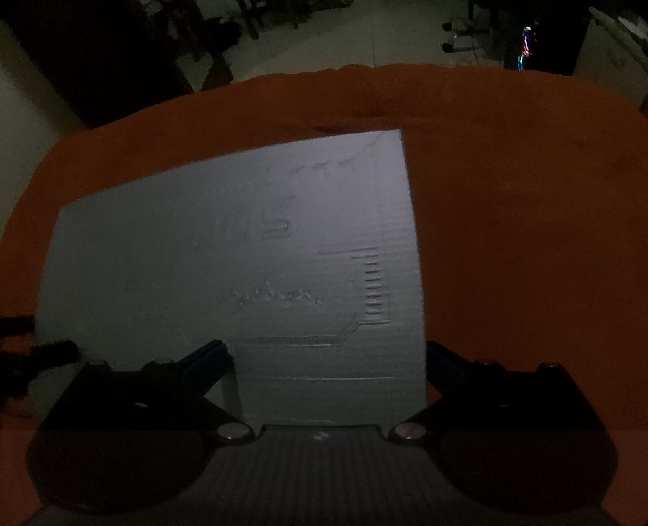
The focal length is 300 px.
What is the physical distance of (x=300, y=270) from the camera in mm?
124

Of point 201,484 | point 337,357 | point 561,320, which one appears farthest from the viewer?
point 561,320

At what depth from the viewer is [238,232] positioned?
0.13 metres

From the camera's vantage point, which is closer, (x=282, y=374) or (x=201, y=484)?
(x=201, y=484)

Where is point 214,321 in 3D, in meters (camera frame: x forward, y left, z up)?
(0.127, 0.052, -0.019)

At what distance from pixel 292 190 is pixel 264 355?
72 millimetres

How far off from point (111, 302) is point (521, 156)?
1.911ft

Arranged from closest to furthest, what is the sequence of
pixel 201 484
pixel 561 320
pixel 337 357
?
1. pixel 201 484
2. pixel 337 357
3. pixel 561 320

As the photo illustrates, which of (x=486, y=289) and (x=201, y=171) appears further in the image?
(x=486, y=289)

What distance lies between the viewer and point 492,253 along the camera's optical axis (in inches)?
14.48

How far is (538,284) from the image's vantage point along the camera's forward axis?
0.34 meters

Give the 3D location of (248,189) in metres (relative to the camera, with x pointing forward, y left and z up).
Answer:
(0.132, 0.038, 0.042)

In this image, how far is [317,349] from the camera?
118 millimetres

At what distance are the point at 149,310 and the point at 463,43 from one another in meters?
2.20

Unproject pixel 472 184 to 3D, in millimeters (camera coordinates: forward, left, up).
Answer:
(415, -221, 149)

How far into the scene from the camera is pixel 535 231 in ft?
1.19

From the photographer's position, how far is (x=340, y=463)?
50 mm

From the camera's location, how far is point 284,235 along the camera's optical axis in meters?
0.13

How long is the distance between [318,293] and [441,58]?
74.90 inches

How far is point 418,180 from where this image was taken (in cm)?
43.5

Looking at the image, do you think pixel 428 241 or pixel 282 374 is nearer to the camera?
pixel 282 374

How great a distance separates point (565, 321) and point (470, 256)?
165 millimetres

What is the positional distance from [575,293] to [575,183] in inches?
8.35
